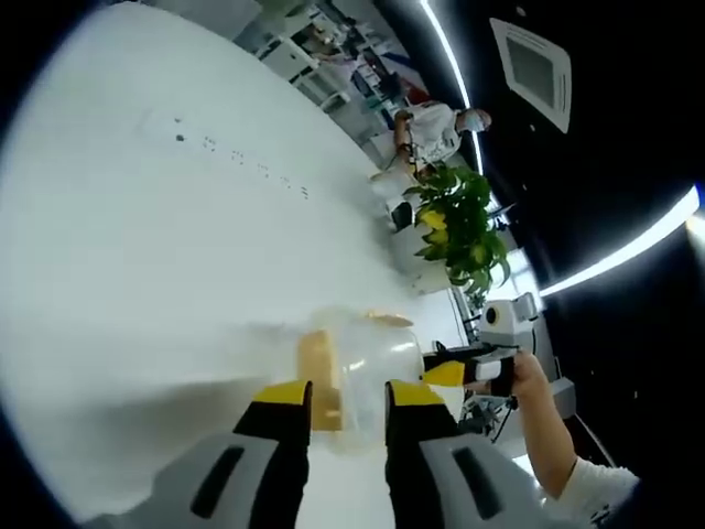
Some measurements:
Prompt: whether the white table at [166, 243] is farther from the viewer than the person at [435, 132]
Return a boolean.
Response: false

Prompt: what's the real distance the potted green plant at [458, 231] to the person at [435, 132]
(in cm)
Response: 97.8 cm

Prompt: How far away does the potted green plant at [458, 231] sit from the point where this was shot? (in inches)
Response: 19.0 in.

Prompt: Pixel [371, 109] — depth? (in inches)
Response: Close to 109.8 in.

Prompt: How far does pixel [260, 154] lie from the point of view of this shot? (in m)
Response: Its depth is about 0.283 m.

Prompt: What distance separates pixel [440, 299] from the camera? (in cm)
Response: Around 99.4 cm.

